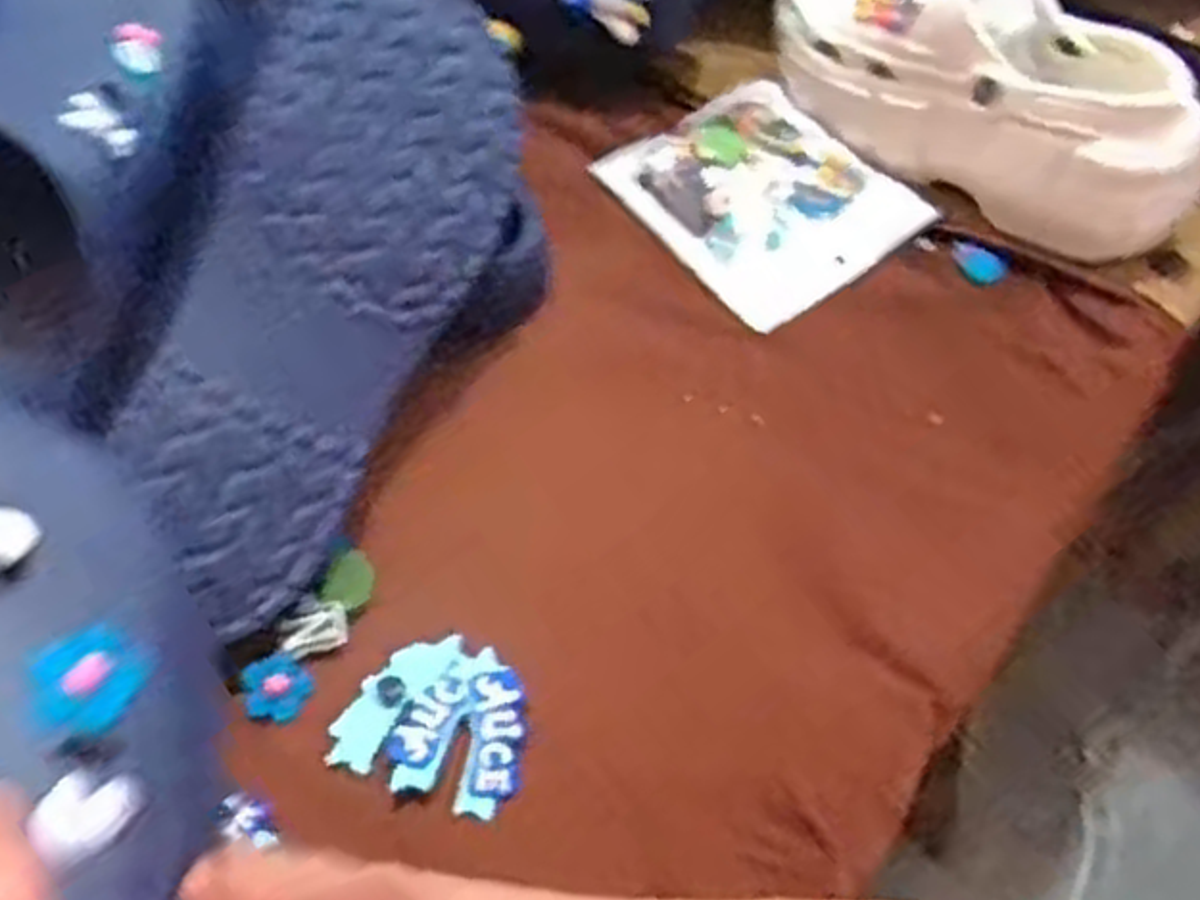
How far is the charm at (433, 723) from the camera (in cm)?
51.1
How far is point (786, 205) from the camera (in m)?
0.69
